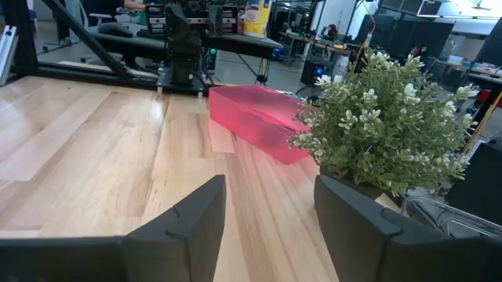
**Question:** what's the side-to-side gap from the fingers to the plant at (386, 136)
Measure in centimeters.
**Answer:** right by 11.6

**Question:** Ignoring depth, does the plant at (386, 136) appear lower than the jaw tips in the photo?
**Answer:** No.

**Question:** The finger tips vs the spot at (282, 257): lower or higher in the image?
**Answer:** Higher.

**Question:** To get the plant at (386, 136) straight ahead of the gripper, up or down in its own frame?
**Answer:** down

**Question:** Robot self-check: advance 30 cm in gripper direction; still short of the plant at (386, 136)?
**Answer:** No.

